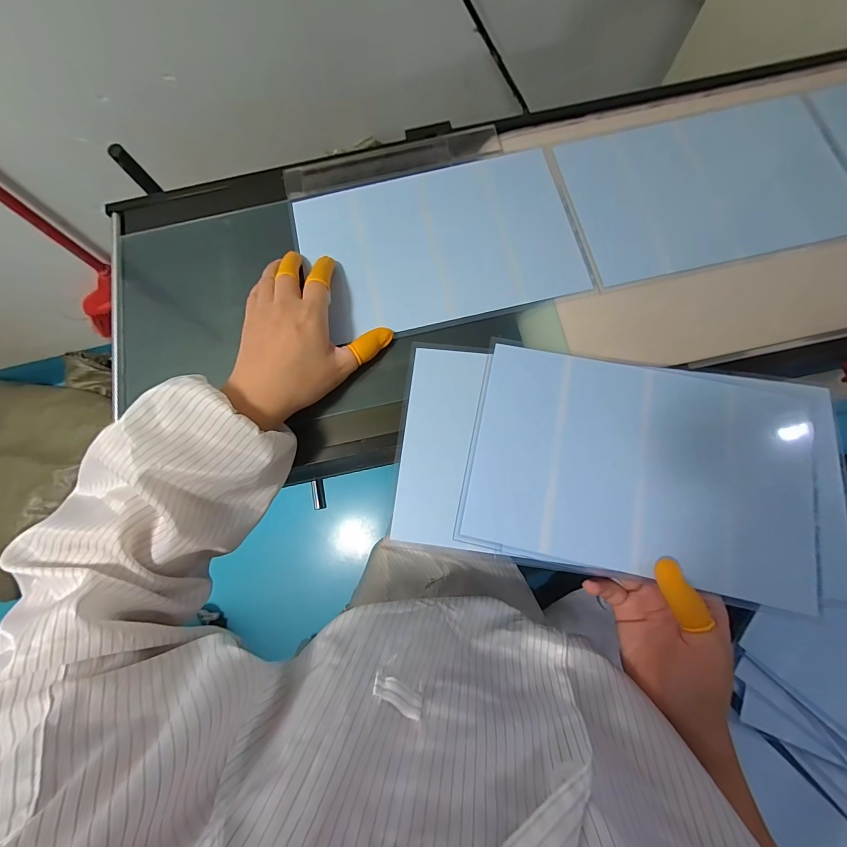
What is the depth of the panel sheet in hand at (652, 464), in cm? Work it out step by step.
Edges: (473, 443), (846, 516)
Physical span ≈ 31.2 cm
Apparent span = sqrt((846 - 473)^2 + (516 - 443)^2) = 380 px
Focal length ≈ 370 px
Depth = focal length * physical span / apparent span = 370 * 31.2 / 380 = 30.4 cm
